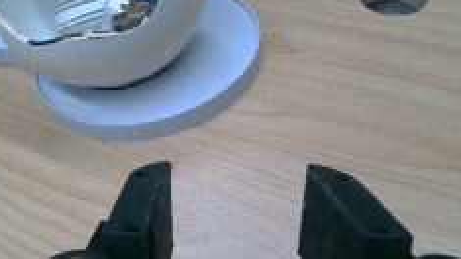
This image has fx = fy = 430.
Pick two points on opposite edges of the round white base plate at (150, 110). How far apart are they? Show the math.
Real size ≈ 15.3 cm
Edge pixels: (64, 124), (260, 29)
Apparent size = √((260 - 64)² + (124 - 29)²) = 218 px
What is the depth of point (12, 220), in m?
0.250
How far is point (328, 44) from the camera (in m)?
0.309
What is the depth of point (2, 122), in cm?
30.4
